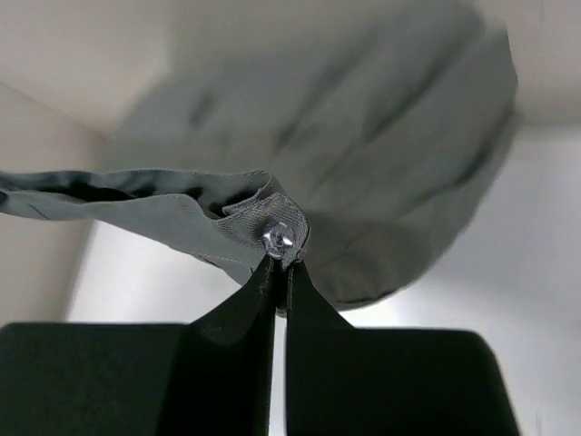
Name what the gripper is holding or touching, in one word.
Fabric
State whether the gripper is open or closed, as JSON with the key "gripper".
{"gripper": "closed"}
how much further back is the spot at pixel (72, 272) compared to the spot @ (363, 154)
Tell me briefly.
Depth difference is 0.47 m.
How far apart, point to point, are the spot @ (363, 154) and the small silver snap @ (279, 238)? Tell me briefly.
Looks like 0.25 m.
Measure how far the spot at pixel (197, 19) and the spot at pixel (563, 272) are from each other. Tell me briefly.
approx 0.53 m
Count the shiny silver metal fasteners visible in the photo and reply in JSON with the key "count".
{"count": 1}
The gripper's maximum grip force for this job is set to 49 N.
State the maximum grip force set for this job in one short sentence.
The maximum grip force is 49 N.
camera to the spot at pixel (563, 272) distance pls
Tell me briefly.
0.43 m from the camera.
